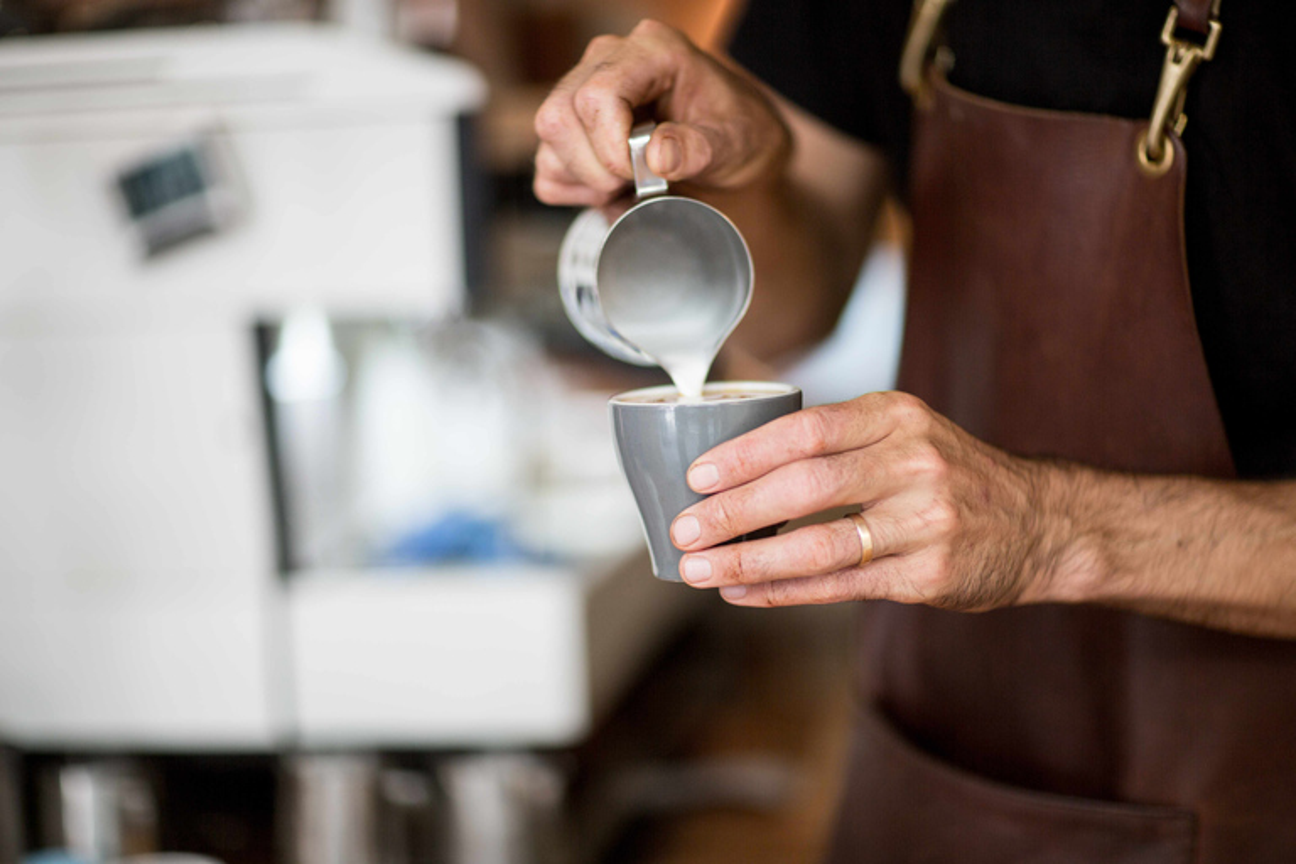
**Question:** What depth would a depth sensor at the camera report for the grey ceramic cup located at (682,442)? In inches, please. Answer in JSON.
**Answer:** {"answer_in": 28.5}

**Question:** What depth would a depth sensor at the camera report for the stainless steel milk pitcher located at (653,269)? In inches, please. Answer in JSON.
**Answer:** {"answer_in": 30.6}

**Question:** What depth would a depth sensor at the camera report for the brass apron buckle located at (1171,95)? In inches, please. Answer in JSON.
**Answer:** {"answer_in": 34.2}

